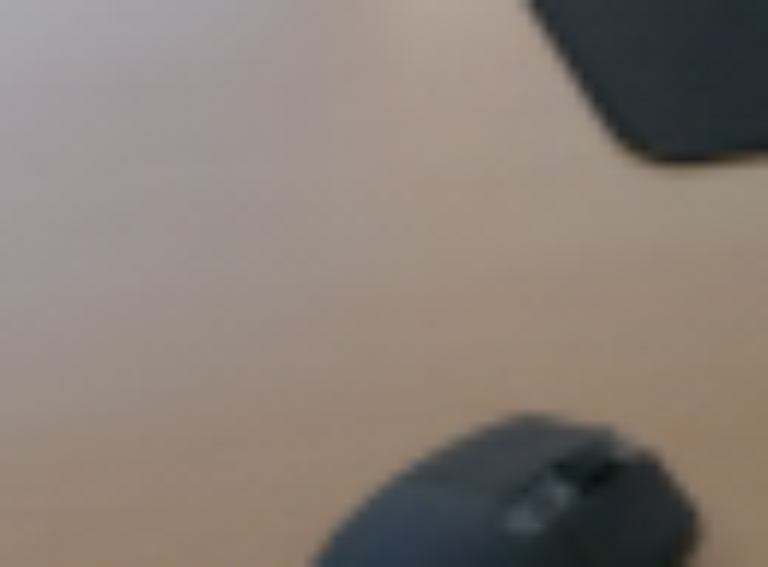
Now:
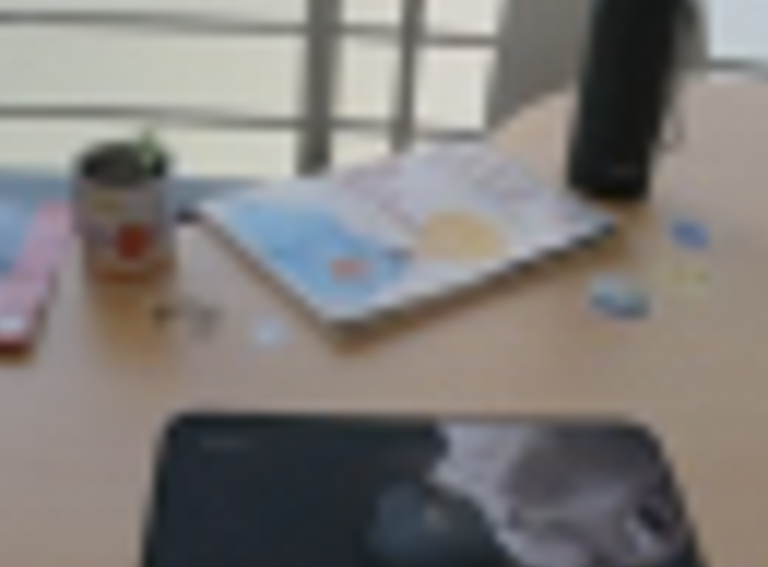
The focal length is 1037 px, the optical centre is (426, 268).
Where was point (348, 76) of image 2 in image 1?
out of view
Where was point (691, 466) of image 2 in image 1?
out of view
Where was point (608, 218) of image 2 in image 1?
out of view
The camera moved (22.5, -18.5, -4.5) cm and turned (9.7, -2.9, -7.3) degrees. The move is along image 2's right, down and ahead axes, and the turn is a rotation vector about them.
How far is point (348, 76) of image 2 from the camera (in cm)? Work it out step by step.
Same point in image 1: out of view, so can't triangulate
Depth by eye ≈ 210.5 cm
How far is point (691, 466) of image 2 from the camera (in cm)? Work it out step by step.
Same point in image 1: out of view, so can't triangulate
Depth by eye ≈ 61.4 cm
